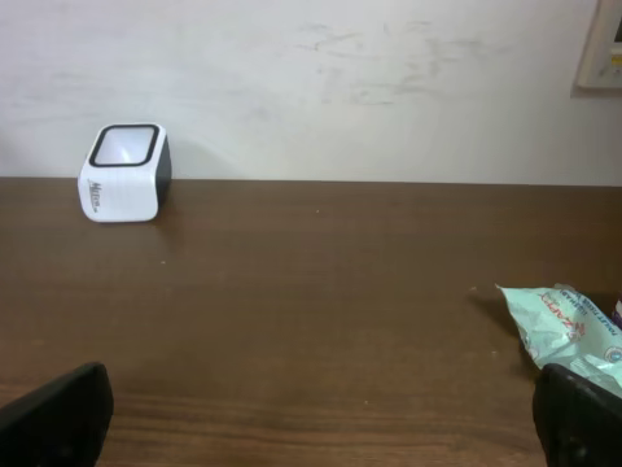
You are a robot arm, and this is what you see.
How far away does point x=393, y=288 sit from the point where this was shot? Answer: 40.4 centimetres
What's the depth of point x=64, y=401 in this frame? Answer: 7.9 centimetres
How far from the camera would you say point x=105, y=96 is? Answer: 58.1 centimetres
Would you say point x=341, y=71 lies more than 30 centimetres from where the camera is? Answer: yes
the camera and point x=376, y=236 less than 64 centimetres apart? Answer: yes
